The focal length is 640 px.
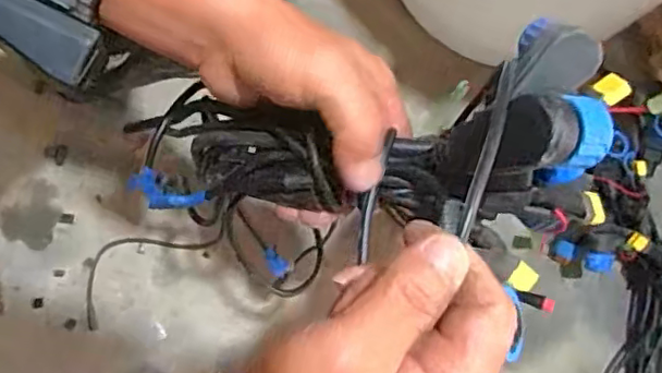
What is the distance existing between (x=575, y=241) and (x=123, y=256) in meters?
0.53

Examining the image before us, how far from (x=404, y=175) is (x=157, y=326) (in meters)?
0.53

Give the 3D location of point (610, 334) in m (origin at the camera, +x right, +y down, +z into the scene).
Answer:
(0.333, 0.176, 0.777)

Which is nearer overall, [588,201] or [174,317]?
[588,201]

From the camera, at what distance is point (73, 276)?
2.475 ft

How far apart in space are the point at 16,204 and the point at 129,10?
549 millimetres

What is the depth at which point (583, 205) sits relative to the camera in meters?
0.33

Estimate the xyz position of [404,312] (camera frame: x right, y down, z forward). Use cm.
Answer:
(2.5, 4.3, 22.0)

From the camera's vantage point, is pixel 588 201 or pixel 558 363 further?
pixel 558 363

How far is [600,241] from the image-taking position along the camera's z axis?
727 mm

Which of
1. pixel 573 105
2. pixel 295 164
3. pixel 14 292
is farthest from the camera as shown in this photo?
pixel 14 292

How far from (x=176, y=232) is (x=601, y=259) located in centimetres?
48.9

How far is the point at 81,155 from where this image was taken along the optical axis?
30.77 inches

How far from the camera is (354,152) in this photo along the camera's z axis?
0.28 m

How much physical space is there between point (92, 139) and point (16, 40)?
1.680ft

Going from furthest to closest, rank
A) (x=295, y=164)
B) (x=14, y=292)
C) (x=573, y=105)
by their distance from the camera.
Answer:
(x=14, y=292) → (x=295, y=164) → (x=573, y=105)

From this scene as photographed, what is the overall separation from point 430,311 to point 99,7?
215 mm

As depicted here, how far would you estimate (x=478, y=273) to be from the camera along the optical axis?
0.24m

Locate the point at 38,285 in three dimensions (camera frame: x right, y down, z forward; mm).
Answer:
(-349, 117, 749)

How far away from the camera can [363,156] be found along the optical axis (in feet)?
0.93

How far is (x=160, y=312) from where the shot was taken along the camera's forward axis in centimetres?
76.1

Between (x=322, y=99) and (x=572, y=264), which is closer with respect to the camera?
(x=322, y=99)

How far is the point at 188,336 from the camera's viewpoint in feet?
2.49
